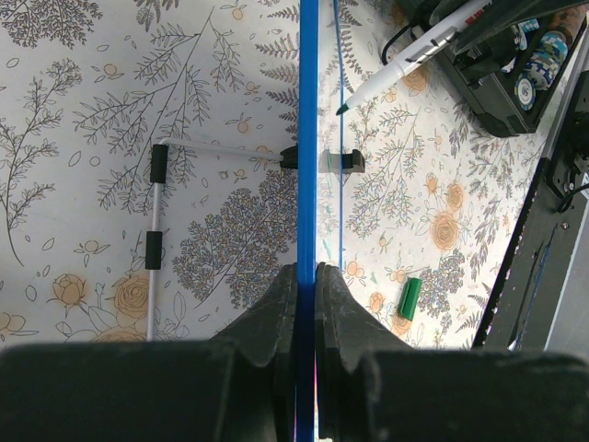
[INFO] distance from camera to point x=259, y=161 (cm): 32.0
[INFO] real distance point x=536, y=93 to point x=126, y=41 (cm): 41.1
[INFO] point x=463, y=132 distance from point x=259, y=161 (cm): 25.2
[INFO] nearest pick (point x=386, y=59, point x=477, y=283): point x=386, y=59
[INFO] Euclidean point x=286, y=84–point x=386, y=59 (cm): 11.7
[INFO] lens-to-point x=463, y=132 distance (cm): 43.6
